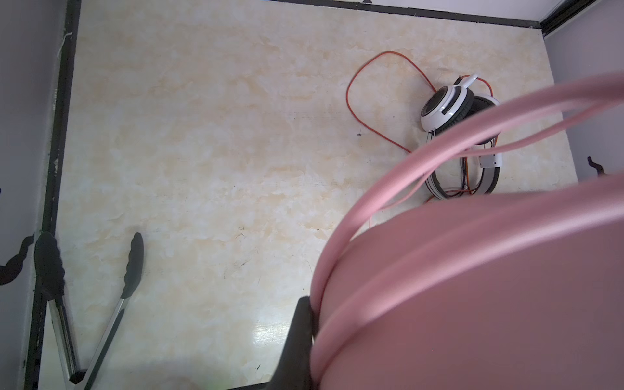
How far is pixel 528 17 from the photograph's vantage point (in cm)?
62.9

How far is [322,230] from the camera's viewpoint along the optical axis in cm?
42.3

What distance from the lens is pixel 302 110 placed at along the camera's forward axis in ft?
1.493

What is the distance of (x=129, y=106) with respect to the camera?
40.0 centimetres

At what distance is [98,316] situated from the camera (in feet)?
1.127

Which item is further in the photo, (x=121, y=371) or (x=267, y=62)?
(x=267, y=62)

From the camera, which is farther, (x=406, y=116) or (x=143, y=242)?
(x=406, y=116)

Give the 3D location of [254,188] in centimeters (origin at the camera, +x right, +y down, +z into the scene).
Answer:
(-11.5, 0.4, 41.5)

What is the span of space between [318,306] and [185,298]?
38.6 cm

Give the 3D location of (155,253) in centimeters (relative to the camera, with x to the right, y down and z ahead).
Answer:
(-27.2, 10.8, 37.0)

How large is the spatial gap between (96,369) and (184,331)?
120 millimetres

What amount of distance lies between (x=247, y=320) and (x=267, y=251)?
0.369ft

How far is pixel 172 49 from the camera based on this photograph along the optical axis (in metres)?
0.430

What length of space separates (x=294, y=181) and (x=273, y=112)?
139 millimetres

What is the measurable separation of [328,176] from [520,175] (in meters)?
0.472

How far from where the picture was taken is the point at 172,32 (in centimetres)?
43.6

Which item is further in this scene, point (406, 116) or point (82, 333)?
point (406, 116)

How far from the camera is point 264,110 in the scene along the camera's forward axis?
0.442m

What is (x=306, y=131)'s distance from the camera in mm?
450

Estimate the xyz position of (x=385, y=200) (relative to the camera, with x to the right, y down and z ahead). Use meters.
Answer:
(0.019, 0.004, 0.061)

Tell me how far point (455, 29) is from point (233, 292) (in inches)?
30.15
